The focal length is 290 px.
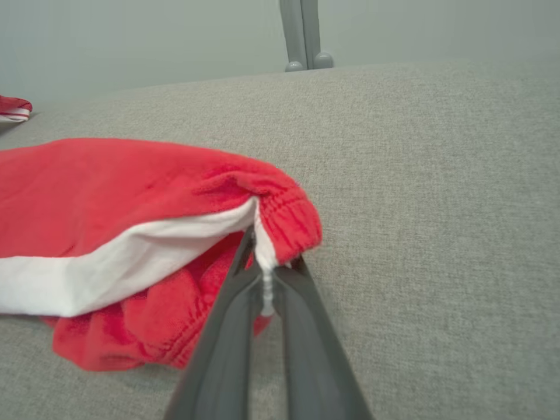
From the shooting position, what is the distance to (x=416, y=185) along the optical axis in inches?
6.85

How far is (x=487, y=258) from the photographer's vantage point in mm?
140

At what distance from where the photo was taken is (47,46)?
2.066ft

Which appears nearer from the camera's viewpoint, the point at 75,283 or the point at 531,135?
the point at 75,283

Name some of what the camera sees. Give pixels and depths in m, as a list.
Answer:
- metal post (304, 35): 0.551 m
- garment (76, 199): 0.142 m

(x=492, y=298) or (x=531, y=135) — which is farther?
(x=531, y=135)

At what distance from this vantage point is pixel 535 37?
0.50m

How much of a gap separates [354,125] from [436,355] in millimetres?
159

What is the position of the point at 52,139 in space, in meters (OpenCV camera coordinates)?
(-0.251, -0.078, 0.292)

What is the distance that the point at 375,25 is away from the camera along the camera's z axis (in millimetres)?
526

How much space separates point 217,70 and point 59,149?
21.13 inches

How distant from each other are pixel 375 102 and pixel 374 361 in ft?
0.63

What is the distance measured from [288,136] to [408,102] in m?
0.10

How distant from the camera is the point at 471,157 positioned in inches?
7.15

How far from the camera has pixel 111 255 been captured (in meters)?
0.11

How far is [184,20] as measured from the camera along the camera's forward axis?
1.802 feet

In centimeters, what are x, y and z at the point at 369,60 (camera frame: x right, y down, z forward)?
(17.6, -29.6, 57.4)

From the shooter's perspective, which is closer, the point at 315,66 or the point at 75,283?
the point at 75,283
